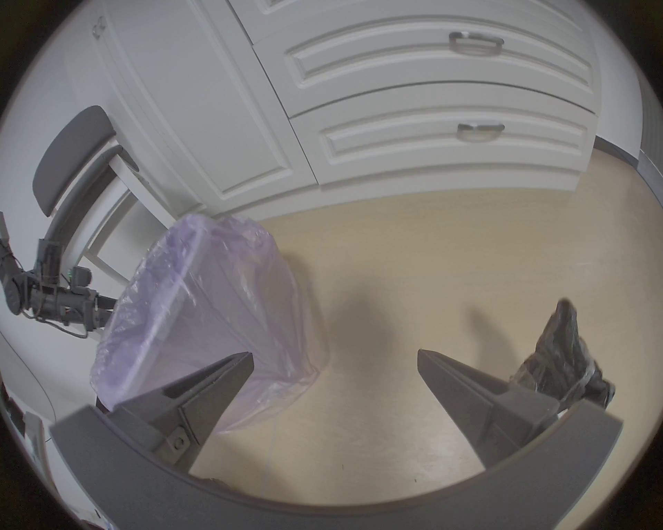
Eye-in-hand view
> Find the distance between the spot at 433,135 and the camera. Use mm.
294 mm
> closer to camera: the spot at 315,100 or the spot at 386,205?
the spot at 315,100
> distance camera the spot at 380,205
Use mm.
450 mm
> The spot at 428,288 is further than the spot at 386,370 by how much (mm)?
50 mm
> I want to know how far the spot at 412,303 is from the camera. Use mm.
277 mm
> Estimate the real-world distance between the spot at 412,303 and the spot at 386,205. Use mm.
273 mm
